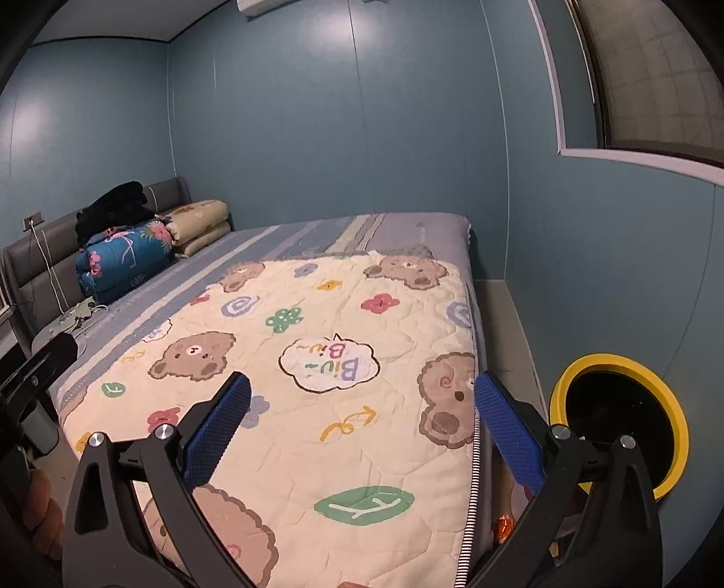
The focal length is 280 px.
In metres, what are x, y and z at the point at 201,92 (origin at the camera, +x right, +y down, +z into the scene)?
(-1.406, -1.742, 1.618)

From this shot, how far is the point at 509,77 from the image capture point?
96.5 cm

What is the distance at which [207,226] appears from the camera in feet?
5.913

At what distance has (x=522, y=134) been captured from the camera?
1027mm

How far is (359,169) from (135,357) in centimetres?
161.1

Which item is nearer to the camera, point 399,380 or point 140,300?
point 399,380

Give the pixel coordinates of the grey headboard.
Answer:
(37, 258)

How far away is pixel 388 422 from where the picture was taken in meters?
0.347

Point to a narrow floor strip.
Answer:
(511,326)

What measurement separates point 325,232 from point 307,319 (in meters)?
1.005

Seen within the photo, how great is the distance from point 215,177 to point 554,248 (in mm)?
2407

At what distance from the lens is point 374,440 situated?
0.322 m

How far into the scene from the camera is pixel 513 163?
1.287 m

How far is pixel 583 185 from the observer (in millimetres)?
559

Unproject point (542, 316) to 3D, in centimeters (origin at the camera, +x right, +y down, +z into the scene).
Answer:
(73.4, 9.5, 97.2)

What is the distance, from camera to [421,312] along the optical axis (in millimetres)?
573

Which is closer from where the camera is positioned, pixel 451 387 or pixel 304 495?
pixel 304 495

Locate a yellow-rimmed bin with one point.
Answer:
(620,420)

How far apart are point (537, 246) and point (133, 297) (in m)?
1.983

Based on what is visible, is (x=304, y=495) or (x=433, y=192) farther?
(x=433, y=192)
